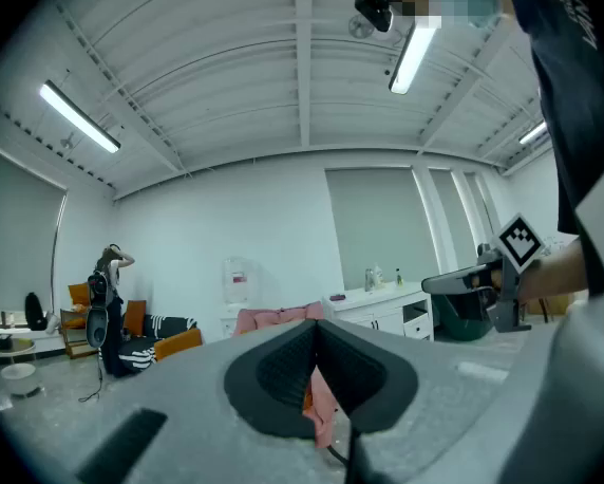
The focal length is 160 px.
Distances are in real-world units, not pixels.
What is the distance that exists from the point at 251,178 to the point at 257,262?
1197mm

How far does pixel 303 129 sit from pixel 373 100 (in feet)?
3.136

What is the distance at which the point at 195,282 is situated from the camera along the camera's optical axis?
1834mm

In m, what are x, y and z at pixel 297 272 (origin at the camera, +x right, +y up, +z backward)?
(-0.057, -0.346, -1.815)

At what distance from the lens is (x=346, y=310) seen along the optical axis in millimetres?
1236

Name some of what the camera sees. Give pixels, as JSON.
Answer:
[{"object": "pink chair", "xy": [277, 320]}]

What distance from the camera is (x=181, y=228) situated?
6.617 feet

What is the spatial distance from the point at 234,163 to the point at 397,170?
2.634m

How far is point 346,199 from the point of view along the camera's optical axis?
2141 mm

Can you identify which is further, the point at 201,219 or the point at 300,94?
the point at 201,219

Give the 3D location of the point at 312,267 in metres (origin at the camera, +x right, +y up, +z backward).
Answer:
(0.114, -0.299, -1.819)

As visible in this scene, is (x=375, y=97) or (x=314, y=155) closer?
(x=375, y=97)

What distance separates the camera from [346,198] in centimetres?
214.6

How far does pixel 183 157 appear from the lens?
6.624 ft

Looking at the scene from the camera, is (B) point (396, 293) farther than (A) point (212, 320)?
No

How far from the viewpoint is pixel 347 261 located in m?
1.922

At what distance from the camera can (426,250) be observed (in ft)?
6.374

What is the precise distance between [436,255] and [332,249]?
1.657 meters
